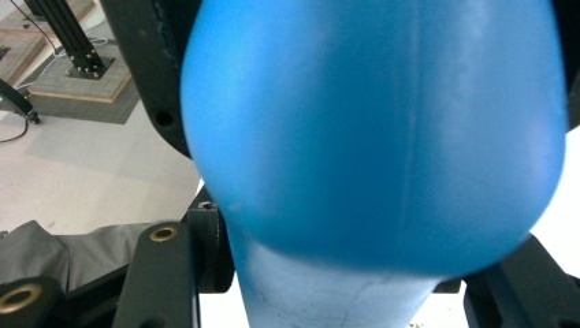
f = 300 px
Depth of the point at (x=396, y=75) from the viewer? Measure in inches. roughly 1.7 in
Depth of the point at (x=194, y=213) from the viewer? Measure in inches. roughly 3.4 in
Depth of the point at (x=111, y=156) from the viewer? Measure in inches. roughly 46.7 in
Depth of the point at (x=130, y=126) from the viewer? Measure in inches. roughly 50.5 in
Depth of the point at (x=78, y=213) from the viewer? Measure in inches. roughly 41.1 in
